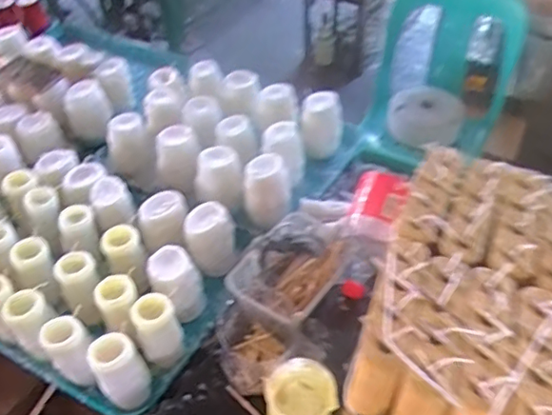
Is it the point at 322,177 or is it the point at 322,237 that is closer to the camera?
the point at 322,237

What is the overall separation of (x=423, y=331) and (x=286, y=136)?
497mm

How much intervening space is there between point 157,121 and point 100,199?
0.809 ft

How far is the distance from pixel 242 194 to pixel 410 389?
0.503 meters

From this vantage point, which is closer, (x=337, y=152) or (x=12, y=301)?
(x=12, y=301)

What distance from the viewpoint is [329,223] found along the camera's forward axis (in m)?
0.837

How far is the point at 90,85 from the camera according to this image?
112.8cm

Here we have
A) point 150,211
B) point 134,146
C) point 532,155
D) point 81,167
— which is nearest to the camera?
point 150,211

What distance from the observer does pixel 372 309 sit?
56.3 cm

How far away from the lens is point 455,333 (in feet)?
1.742

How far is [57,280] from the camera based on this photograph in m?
0.799

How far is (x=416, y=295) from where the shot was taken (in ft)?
1.832

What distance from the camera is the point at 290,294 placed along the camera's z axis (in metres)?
0.738

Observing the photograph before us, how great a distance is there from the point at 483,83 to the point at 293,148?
4.481ft

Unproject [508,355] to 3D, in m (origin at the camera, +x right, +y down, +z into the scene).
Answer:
(0.216, 0.138, 0.523)

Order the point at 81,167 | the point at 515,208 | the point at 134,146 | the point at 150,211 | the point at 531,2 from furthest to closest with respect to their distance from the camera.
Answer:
1. the point at 531,2
2. the point at 134,146
3. the point at 81,167
4. the point at 150,211
5. the point at 515,208

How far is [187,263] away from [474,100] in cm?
166.8

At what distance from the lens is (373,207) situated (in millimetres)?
800

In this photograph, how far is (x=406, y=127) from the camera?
5.360 feet

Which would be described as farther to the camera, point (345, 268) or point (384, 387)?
point (345, 268)

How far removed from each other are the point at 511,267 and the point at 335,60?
6.976 feet

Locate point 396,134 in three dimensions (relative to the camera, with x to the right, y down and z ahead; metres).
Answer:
(0.352, -0.213, 1.648)

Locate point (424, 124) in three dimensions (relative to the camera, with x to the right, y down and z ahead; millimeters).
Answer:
(429, -240, 1623)
